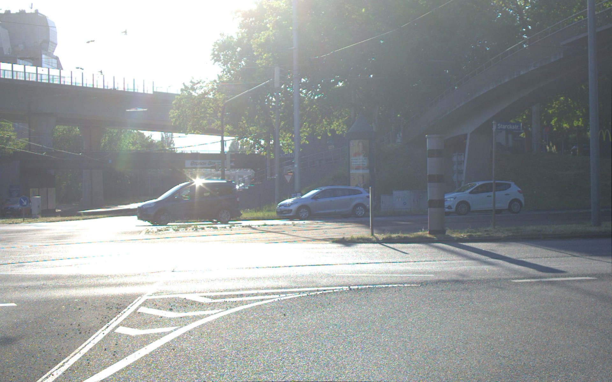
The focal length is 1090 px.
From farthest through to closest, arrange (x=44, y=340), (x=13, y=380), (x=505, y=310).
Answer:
(x=505, y=310) → (x=44, y=340) → (x=13, y=380)

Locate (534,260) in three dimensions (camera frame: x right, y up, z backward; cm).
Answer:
(438, -139, -2074)

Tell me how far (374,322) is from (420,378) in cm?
336

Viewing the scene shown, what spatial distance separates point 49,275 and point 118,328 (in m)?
6.83

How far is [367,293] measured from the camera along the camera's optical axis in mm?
14758

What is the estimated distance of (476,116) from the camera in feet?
214

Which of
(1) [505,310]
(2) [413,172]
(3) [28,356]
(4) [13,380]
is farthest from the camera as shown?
(2) [413,172]

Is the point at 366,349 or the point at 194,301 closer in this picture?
the point at 366,349

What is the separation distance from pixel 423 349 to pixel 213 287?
617 centimetres

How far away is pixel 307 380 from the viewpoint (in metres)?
8.41

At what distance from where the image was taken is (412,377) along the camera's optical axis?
8531mm

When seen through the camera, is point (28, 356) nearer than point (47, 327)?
Yes

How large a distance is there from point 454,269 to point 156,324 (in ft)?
26.4

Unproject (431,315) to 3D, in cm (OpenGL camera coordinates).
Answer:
(145, -145, -1242)

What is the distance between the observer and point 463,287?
15.6 metres

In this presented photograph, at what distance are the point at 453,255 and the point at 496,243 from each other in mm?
4175

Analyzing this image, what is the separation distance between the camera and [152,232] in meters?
30.8

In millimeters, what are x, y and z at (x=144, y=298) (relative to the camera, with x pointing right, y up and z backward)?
(-2087, -1451, -14340)

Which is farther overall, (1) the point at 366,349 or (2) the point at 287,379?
(1) the point at 366,349

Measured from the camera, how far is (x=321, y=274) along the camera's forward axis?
57.9 feet

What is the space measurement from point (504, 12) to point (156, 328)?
59.5m

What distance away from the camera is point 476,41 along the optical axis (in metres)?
78.0

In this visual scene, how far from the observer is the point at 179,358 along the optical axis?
31.3ft
